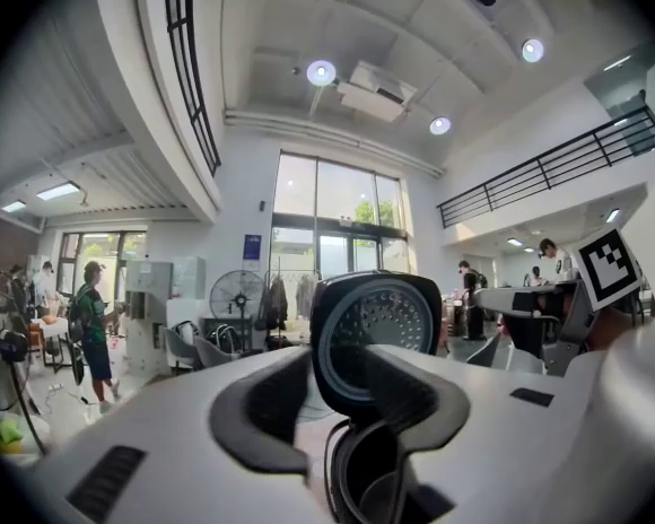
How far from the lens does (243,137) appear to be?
10.408ft

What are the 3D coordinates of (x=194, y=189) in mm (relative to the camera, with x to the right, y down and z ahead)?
(-1751, -952, 1871)

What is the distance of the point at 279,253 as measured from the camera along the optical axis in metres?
3.325

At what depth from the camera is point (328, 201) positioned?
3.865 metres

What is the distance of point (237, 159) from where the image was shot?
307.4cm

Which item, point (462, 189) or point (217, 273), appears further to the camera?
point (462, 189)

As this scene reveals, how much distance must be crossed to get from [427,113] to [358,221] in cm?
382.4

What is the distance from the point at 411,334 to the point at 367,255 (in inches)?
149.49

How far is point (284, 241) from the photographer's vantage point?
11.136 feet

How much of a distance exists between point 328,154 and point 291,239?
2405 mm

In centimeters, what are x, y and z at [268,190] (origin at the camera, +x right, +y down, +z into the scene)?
(-119.4, -143.1, 322.1)

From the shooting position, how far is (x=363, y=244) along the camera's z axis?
13.114ft

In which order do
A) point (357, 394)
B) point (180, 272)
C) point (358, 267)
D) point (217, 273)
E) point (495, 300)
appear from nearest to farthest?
point (495, 300), point (357, 394), point (180, 272), point (217, 273), point (358, 267)

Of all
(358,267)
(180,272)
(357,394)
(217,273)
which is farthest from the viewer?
(358,267)

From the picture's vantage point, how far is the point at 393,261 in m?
4.218

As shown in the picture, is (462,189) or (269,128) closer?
(269,128)

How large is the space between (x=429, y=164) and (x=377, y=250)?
11.037 ft

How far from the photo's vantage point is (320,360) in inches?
9.31

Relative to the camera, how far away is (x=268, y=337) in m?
2.560

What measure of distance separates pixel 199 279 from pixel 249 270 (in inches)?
32.51

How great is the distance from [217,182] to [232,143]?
1.028 metres

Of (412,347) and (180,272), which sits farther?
(180,272)

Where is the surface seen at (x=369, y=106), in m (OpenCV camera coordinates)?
(0.891, -3.507, 3.009)
